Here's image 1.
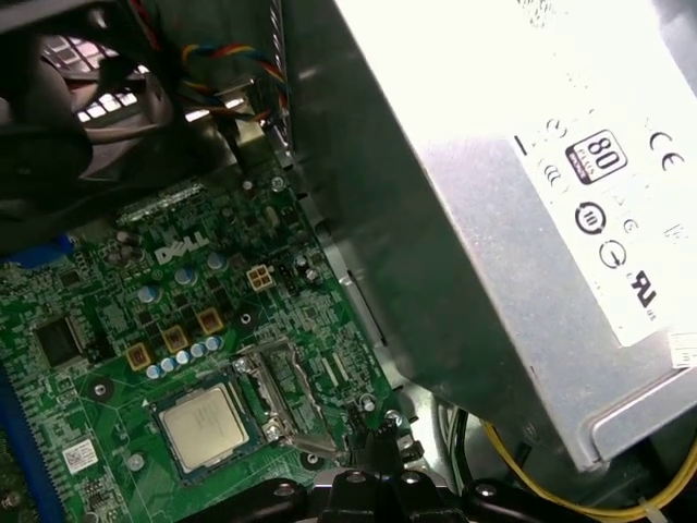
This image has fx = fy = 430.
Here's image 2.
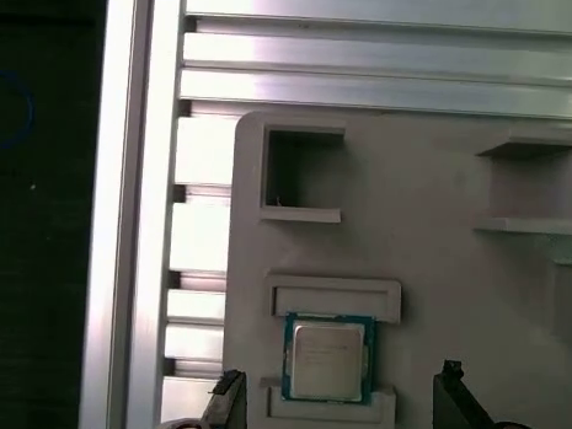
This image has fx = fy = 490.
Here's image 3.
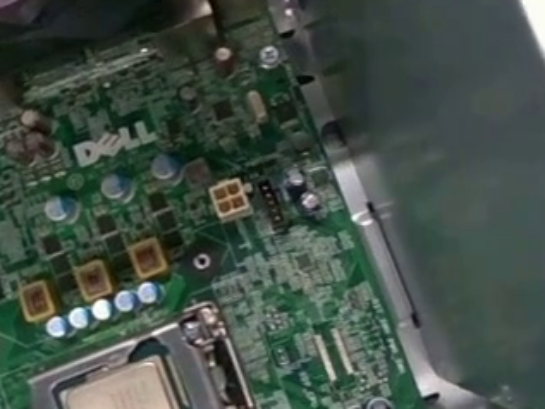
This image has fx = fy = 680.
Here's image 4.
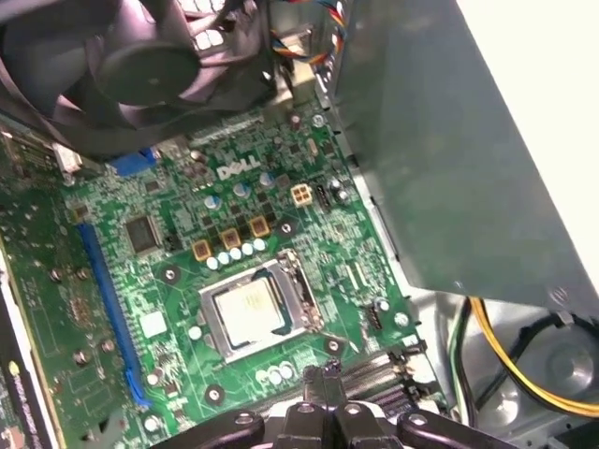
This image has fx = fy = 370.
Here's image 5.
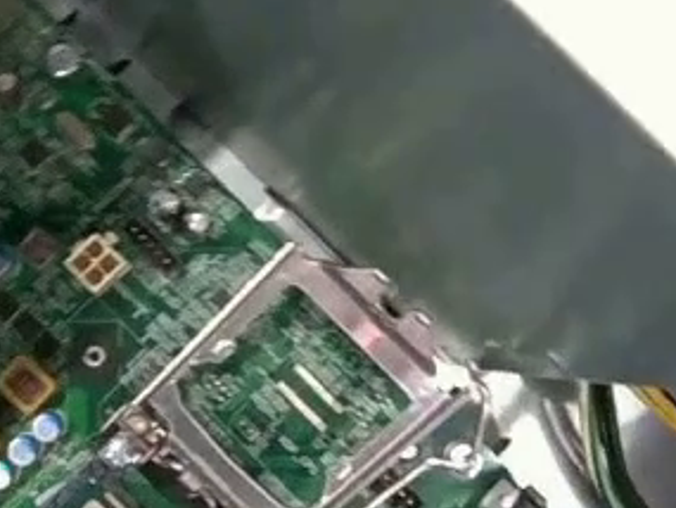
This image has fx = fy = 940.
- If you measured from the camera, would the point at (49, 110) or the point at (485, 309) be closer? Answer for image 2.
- The point at (485, 309).
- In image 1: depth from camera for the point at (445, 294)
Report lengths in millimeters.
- Approximately 104 millimetres.
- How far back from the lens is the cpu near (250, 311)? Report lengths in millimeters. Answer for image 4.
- Approximately 214 millimetres.
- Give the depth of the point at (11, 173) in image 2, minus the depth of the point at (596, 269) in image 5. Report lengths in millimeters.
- 1008 millimetres.
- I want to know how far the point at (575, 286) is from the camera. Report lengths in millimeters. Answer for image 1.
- Approximately 83 millimetres.
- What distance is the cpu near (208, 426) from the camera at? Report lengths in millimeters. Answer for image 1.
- Approximately 200 millimetres.
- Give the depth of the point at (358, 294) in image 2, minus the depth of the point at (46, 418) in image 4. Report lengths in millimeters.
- 62 millimetres.
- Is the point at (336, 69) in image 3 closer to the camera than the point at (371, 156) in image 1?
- Nope.
